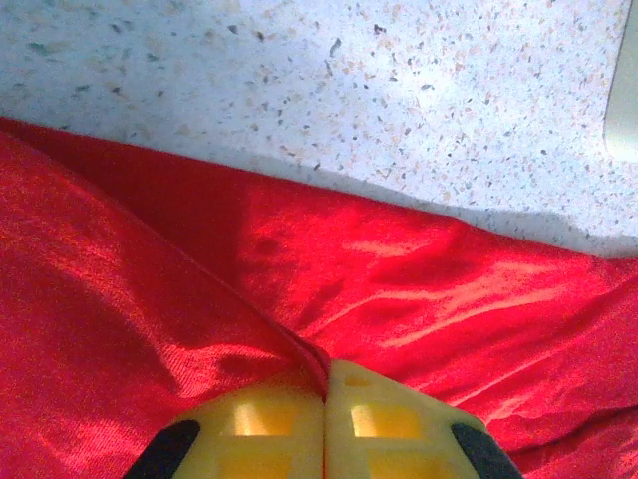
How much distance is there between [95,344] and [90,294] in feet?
0.052

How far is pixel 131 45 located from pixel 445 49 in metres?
0.112

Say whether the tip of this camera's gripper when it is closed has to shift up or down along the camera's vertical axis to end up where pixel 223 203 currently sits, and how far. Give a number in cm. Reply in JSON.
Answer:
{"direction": "up", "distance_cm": 4.5}

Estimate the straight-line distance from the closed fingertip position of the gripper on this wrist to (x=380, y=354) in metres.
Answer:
0.082

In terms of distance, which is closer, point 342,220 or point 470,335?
point 342,220

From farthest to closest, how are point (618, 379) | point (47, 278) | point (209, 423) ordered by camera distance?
point (618, 379) > point (47, 278) > point (209, 423)

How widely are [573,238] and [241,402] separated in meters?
0.222

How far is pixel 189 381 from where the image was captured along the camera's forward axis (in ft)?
0.397

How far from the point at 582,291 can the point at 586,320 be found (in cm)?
2.4

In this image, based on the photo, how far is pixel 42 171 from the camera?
9.3 cm

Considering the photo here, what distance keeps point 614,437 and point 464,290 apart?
0.247m

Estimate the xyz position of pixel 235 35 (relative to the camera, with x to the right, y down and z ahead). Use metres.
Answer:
(-0.025, -0.062, 0.117)

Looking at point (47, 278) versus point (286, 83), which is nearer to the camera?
point (47, 278)

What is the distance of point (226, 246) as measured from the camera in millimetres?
125

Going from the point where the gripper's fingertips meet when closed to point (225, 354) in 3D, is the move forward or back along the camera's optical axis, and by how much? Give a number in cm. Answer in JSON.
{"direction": "forward", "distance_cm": 2.8}

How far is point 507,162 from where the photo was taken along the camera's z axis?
0.595 feet

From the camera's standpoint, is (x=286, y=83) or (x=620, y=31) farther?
(x=620, y=31)

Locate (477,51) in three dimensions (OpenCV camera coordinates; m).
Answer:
(0.064, -0.076, 0.157)

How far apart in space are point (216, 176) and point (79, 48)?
4.8 cm

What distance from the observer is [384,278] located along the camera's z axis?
15.8 cm

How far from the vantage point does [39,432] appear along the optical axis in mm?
111

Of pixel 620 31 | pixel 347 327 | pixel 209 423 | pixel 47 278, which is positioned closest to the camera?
pixel 209 423

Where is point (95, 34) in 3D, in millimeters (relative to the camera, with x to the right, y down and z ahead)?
(-59, -54, 102)

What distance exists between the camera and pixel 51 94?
101mm

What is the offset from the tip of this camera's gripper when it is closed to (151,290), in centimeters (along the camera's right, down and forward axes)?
(-5.0, -1.9, 1.8)

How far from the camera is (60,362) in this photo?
0.354 feet

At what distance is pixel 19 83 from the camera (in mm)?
98
